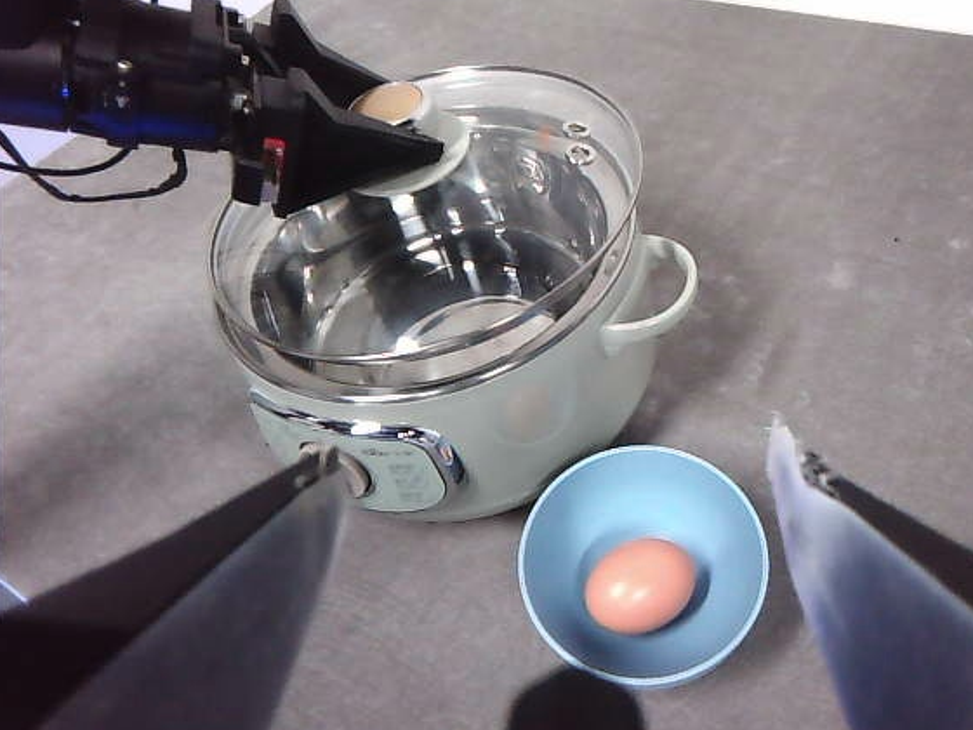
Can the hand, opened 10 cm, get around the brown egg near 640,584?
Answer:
Yes
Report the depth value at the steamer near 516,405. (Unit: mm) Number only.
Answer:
379
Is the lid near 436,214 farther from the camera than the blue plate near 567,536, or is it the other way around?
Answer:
lid
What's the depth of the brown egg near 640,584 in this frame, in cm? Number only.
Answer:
38.4
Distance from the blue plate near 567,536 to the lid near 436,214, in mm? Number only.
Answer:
227
